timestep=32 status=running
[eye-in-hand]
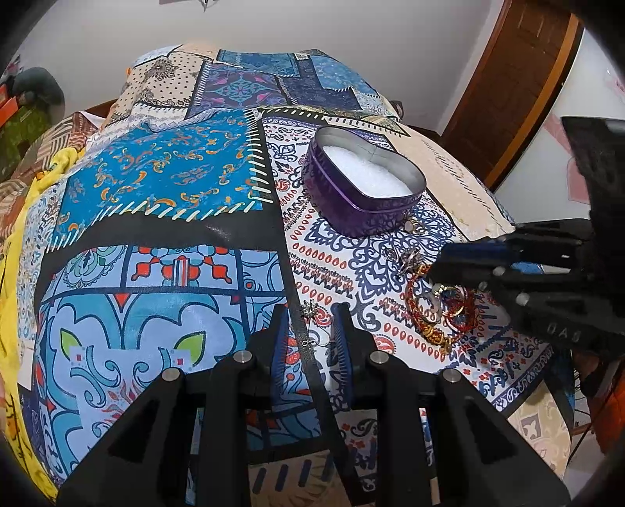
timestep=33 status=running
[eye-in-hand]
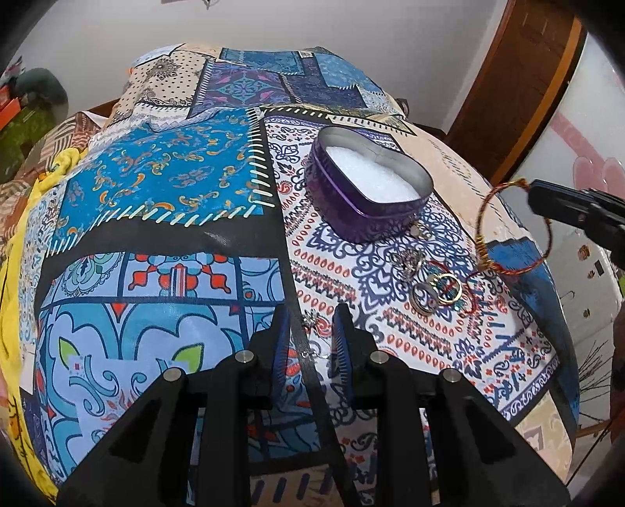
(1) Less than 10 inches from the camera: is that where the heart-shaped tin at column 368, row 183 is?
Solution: yes
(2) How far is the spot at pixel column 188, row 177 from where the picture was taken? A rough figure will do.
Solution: 7 inches
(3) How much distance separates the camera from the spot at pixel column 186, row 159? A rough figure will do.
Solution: 7 inches
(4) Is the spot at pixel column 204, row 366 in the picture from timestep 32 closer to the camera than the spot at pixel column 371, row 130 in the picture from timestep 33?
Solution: yes
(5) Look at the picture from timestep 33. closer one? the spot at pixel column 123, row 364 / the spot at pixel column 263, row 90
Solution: the spot at pixel column 123, row 364
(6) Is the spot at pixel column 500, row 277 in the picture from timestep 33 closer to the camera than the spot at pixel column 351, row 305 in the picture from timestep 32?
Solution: no
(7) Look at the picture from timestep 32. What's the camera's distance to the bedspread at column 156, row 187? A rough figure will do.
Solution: 6 inches
